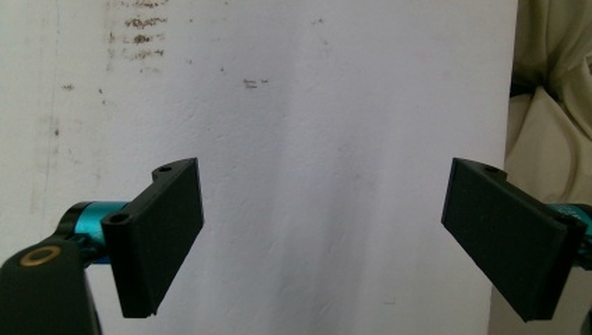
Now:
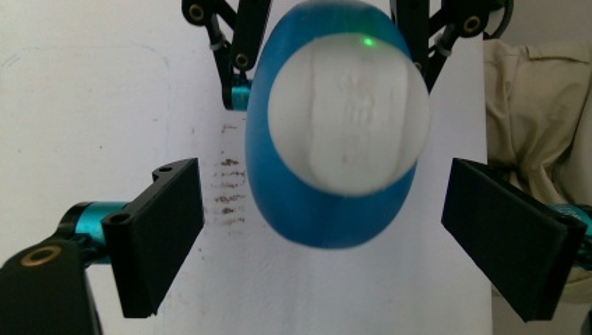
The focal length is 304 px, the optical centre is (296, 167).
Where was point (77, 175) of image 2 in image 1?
out of view
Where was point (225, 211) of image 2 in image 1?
[138, 40]
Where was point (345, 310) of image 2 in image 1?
[292, 186]
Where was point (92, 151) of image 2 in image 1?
out of view
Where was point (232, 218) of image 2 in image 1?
[147, 50]
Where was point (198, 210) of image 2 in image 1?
on the gripper
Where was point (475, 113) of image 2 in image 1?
out of view
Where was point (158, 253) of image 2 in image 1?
on the gripper
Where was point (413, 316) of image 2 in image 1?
[388, 201]
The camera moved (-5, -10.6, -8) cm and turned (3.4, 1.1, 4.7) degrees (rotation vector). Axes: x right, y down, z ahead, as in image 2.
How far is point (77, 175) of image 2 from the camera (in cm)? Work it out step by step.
In image 1: out of view, so can't triangulate
Depth by eye ≈ 29.5 cm
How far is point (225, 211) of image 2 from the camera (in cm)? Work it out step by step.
In image 1: (138, 40)
Lens distortion: small
With the camera's turn undone = (138, 40) rotated by (-3.4, -1.1, -4.7) degrees = (125, 73)
Shift in y = 73 - 211 = -138 px
Pixels from centre = 73 - 167 = -94 px
Depth = (focal length * move down - pixels from centre * move ahead) / shift = (304 * (-10.6) - (-94) * (-8)) / (-138) = (-3222.4 - 752) / (-138) = -3974.4 / (-138) = 28.8 cm
